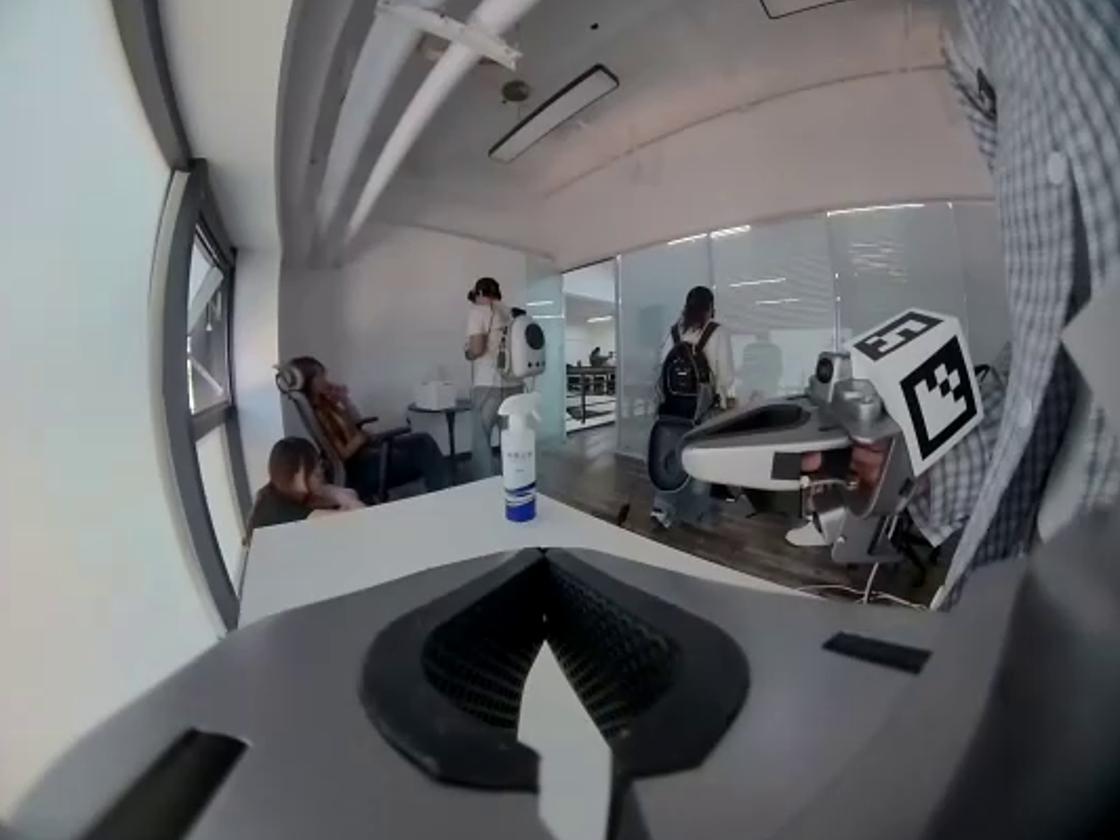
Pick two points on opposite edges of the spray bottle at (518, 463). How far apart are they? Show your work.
True size ≈ 23.0 cm
Edge pixels: (516, 396), (521, 521)
Size in pixels = √((521 - 516)² + (521 - 396)²) = 125 px
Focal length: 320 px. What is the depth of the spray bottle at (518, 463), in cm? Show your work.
Depth = focal length × true size / size in pixels = 320 × 23.0 / 125 = 58.9 cm
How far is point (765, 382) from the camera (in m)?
2.44
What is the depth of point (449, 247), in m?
3.15
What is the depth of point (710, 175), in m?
2.54
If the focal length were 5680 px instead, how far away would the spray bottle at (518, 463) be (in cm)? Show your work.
Depth = focal length × true size / size in pixels = 5680 × 23.0 / 125 = 1045.1 cm
